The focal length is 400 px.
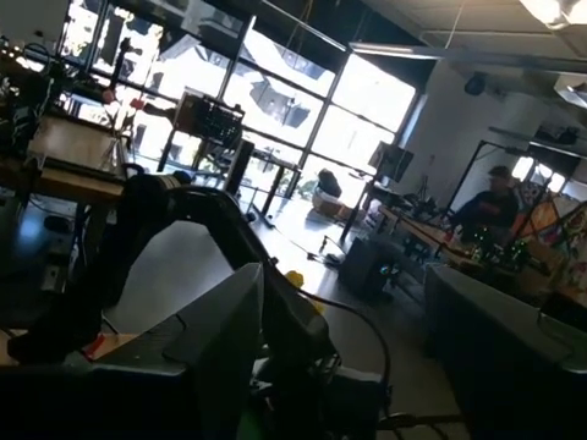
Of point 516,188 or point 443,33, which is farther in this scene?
point 443,33

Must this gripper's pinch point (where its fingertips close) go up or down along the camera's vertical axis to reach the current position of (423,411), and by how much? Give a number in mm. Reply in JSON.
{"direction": "down", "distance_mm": 1189}

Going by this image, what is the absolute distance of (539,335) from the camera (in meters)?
0.065

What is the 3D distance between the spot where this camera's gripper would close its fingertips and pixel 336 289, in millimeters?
3673

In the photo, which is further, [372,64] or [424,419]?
[372,64]

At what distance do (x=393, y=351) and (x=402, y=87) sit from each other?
12.025 feet

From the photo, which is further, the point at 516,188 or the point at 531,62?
the point at 516,188

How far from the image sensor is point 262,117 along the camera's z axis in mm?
4963

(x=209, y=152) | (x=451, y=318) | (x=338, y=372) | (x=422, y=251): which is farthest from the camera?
(x=209, y=152)

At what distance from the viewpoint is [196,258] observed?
10.875ft

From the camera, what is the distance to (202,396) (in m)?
0.062

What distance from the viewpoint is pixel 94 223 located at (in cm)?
151.5

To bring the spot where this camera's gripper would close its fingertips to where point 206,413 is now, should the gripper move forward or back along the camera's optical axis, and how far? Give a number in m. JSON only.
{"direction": "back", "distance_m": 0.045}

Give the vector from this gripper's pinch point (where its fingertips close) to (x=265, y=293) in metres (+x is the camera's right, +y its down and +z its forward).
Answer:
(-0.048, 0.068, 0.357)

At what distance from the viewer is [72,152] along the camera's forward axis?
1.725 meters

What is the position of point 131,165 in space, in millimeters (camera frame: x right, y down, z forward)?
(-736, -249, 1855)

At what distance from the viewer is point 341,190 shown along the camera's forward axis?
5.146 meters

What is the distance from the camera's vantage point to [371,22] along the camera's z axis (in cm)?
493.0

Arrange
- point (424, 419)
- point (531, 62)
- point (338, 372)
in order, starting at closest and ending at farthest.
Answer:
1. point (338, 372)
2. point (424, 419)
3. point (531, 62)

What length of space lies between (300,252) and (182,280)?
1561 mm

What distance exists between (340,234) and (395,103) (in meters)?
1.979

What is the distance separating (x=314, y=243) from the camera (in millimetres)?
4573

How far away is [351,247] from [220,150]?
1.724m

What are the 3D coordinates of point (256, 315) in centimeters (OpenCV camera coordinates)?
(-0.9, 2.2, 9.3)

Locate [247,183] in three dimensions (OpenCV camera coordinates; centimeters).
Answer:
(-52.9, -42.3, 469.7)

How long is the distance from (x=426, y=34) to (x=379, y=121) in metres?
1.214

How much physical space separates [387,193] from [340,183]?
97.7 centimetres
